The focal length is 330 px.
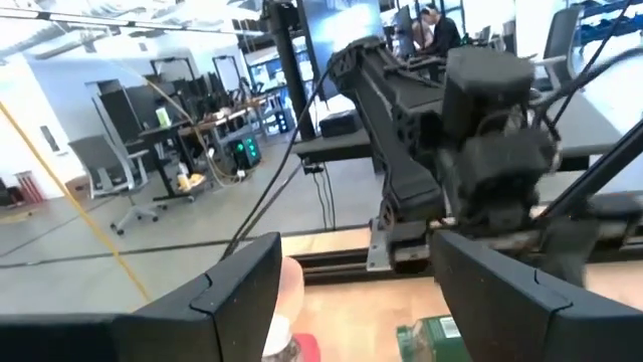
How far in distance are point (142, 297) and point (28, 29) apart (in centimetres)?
460.3

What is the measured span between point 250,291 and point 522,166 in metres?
0.21

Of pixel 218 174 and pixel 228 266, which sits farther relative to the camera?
pixel 218 174

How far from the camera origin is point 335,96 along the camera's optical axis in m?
0.83

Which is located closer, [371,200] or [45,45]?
[371,200]

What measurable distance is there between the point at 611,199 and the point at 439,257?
0.712 ft

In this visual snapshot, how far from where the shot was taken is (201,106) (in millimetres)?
4599

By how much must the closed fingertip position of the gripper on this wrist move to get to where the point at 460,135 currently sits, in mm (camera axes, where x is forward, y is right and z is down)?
(165, 105, -60)

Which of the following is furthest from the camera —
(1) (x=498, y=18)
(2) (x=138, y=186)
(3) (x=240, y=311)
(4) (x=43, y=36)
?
(4) (x=43, y=36)

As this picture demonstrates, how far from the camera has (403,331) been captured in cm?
38.2

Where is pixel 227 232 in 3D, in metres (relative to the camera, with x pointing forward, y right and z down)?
(2.959, -0.878, 0.441)

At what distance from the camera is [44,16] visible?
3.86 metres

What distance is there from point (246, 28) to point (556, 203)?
221.64 inches

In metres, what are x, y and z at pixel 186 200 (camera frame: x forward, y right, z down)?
(4.126, -1.751, 0.208)

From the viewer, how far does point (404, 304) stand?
1.554ft

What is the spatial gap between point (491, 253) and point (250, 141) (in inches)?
193.74

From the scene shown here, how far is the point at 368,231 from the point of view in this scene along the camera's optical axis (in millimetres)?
684

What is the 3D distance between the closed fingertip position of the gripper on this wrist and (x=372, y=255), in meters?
0.47

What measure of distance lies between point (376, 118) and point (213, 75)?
17.251ft

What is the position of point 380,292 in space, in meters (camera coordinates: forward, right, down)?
(0.508, 0.088, 0.169)

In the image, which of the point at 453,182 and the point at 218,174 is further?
the point at 218,174

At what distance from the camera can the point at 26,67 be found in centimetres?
475.5

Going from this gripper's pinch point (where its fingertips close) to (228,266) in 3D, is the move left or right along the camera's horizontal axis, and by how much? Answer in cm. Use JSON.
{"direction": "left", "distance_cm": 3.3}

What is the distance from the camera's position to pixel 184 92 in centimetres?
432.2

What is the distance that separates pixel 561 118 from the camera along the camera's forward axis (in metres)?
0.82

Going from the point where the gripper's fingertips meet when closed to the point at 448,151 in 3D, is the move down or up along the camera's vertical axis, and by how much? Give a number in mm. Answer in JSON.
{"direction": "up", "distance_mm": 50}

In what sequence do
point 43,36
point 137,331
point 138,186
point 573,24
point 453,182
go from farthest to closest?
point 43,36 → point 138,186 → point 573,24 → point 453,182 → point 137,331
